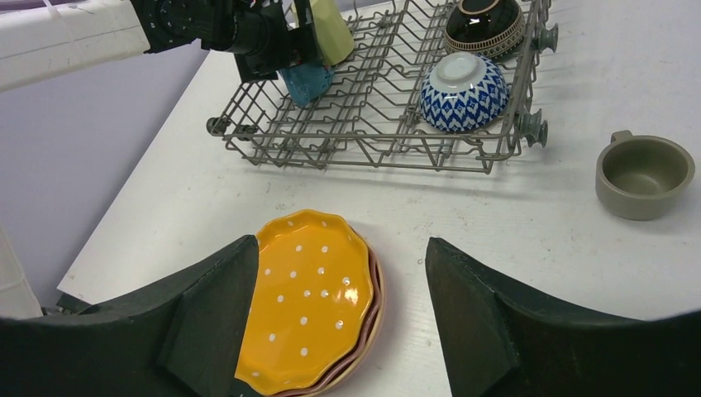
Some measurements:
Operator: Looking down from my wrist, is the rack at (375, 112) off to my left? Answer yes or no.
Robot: No.
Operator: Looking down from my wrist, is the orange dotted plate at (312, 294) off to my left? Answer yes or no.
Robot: Yes.
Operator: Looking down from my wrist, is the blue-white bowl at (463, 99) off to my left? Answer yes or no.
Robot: No.
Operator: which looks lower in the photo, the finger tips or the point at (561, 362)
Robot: The point at (561, 362).
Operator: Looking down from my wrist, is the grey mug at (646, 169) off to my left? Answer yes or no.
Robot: No.
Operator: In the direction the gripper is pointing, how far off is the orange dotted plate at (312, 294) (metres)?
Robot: About 0.087 m.
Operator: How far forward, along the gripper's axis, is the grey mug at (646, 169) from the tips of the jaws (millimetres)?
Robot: About 153 mm.
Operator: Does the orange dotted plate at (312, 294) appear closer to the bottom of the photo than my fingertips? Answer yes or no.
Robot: Yes.
